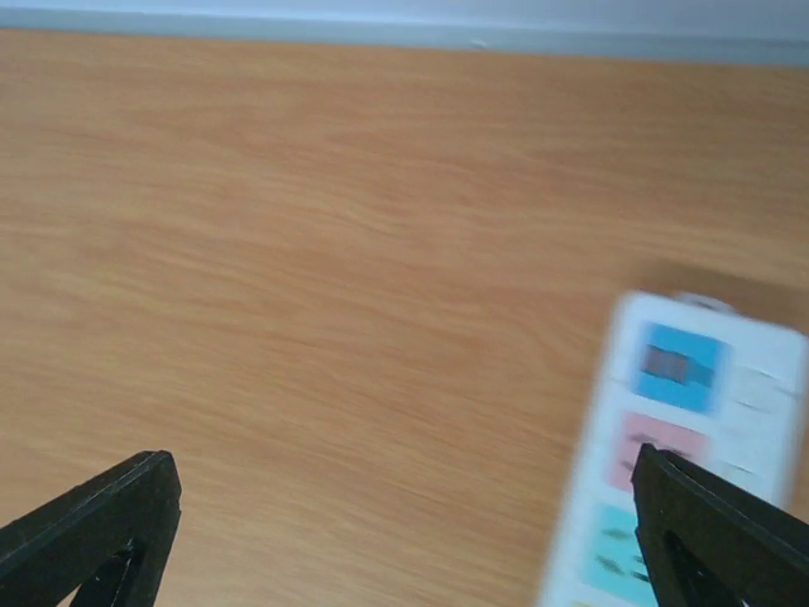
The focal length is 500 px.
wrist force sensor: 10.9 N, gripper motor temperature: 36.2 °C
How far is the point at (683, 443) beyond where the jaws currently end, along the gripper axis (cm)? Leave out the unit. 9.3
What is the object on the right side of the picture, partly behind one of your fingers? a white rectangular object with colored squares
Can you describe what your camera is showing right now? Two dark gripper fingers reach in over a wood-grain surface, with a blurry white item bearing blue, pink and teal squares at the right and a pale band along the top.
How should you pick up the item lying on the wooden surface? Grip it gently across its narrow sides.
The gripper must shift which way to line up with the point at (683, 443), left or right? right
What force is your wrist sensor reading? My wrist force sensor reads 10.9 N.
